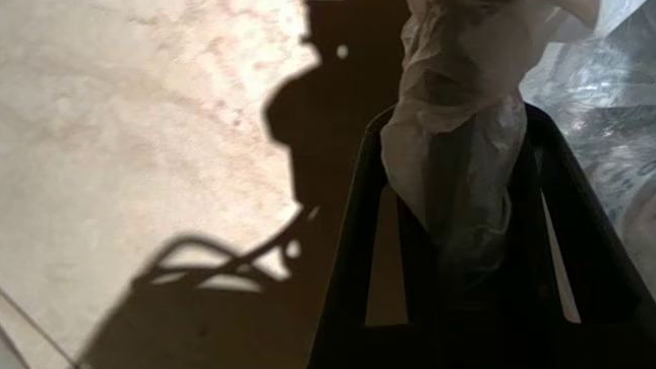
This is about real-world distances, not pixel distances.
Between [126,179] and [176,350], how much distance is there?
102 mm

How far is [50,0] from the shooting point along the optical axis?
1.320ft

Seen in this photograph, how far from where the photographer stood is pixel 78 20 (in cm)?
39.9

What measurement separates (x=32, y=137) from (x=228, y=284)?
144mm

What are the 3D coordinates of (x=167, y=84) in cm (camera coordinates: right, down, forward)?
(-9.0, -5.7, 39.0)

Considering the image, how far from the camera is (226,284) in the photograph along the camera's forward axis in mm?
391

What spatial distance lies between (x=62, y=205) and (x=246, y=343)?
0.448 ft

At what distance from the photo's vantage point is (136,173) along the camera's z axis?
0.393 meters

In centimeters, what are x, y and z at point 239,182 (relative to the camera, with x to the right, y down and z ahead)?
(-4.8, -0.2, 38.5)

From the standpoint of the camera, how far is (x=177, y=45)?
396 millimetres

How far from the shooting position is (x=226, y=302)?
391mm

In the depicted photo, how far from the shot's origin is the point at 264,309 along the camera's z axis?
390mm

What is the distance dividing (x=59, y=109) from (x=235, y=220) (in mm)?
119

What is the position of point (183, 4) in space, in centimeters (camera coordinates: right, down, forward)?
(-8.4, -10.8, 40.5)

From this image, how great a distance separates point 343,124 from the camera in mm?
399

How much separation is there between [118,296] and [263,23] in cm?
18.2

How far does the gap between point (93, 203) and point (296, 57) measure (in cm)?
14.6

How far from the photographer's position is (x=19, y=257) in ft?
1.442
